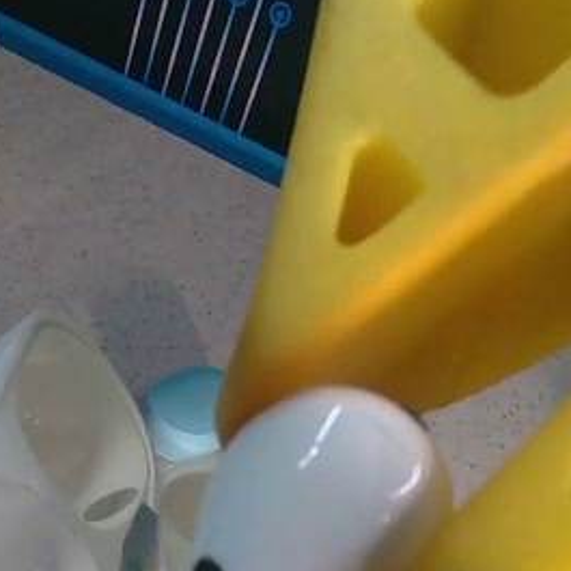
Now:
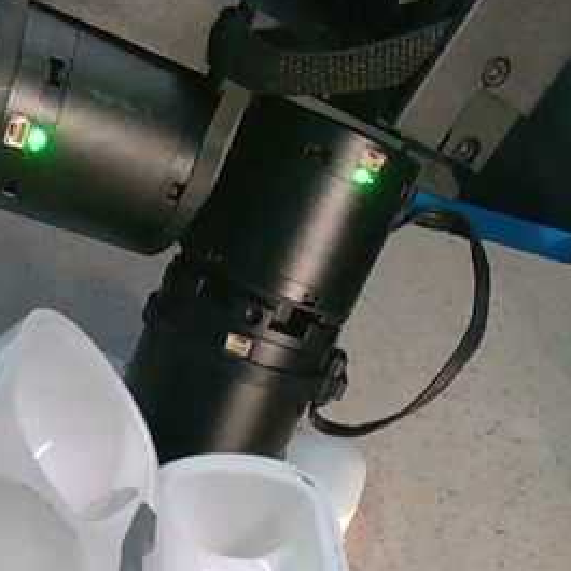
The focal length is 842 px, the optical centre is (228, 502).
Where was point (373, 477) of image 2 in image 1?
hidden
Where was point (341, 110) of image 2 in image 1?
moved
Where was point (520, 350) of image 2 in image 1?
hidden
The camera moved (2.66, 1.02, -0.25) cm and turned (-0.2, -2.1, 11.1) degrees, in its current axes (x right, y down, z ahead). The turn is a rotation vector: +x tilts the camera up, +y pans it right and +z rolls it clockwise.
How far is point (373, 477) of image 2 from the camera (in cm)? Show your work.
In image 1: hidden, so can't triangulate
Depth by eye ≈ 42.3 cm
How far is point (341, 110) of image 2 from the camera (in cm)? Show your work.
In image 1: it moved, so can't triangulate
Depth by eye ≈ 21.2 cm
